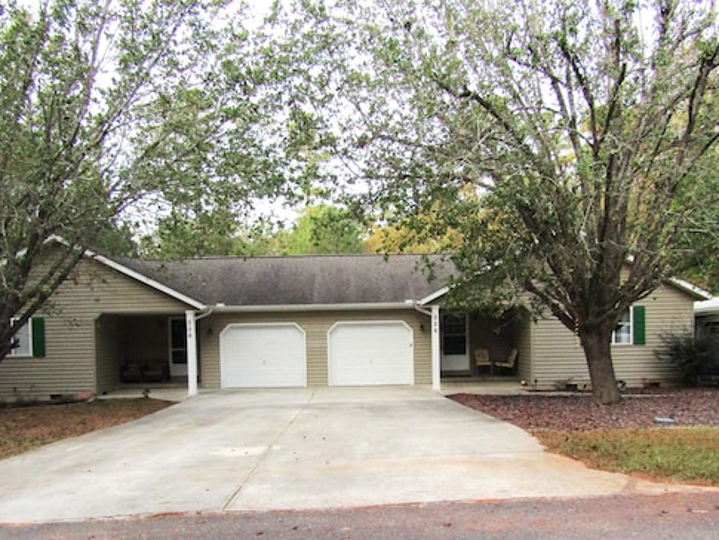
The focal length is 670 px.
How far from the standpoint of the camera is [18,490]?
7.36 meters

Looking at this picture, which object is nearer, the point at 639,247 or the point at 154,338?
the point at 639,247

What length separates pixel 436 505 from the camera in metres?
6.15

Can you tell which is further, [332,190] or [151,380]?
[151,380]

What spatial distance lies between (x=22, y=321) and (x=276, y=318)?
6.74m

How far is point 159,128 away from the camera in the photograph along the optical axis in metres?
12.0

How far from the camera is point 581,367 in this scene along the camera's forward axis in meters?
17.5

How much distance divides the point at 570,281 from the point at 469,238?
6.80ft

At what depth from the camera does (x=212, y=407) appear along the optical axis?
1444 cm

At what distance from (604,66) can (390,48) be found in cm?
343

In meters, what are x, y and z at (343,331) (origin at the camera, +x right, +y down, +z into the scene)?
(-0.44, 1.67, 18.19)

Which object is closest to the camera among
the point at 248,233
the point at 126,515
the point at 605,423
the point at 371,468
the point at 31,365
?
the point at 126,515

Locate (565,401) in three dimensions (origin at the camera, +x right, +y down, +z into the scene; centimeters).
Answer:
(423, 269, 1371)

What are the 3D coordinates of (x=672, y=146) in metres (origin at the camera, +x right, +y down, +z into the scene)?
(5.18, -2.05, 11.05)

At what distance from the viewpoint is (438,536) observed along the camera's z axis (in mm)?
5262

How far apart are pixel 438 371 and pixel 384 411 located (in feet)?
13.8

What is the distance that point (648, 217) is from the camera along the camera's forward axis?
11.3 metres

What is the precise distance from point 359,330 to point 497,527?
1278cm

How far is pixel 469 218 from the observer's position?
11.5 meters

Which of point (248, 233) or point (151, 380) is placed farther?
point (151, 380)

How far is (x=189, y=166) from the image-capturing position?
12.2 metres

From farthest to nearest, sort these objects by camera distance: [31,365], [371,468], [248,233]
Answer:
[31,365]
[248,233]
[371,468]

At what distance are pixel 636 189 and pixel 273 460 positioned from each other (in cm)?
814
